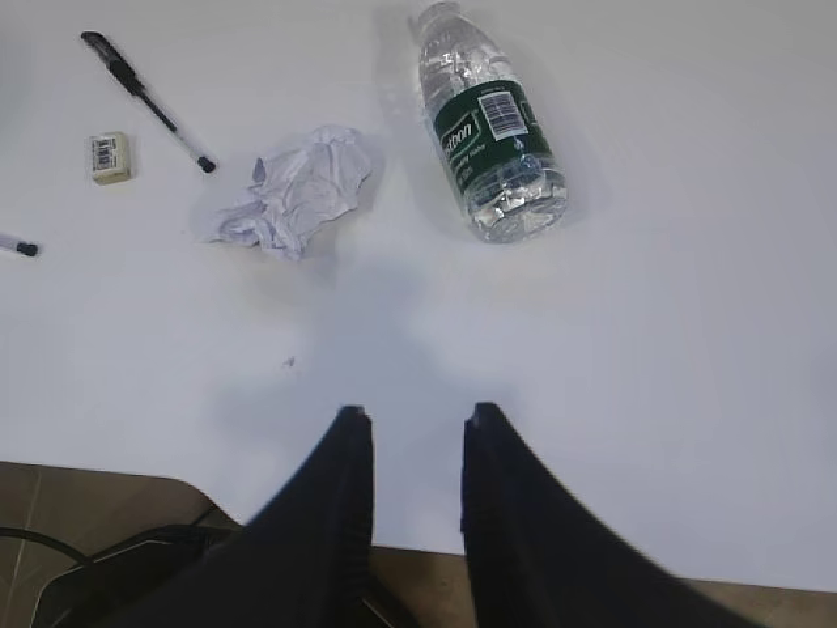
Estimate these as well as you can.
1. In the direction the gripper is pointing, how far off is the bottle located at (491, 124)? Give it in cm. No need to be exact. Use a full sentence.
Depth-wise, along the approach, the bottle located at (491, 124) lies in front of the fingers by 28 cm.
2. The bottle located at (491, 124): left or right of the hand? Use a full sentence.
Horizontally, the bottle located at (491, 124) is offset from the gripper to the right.
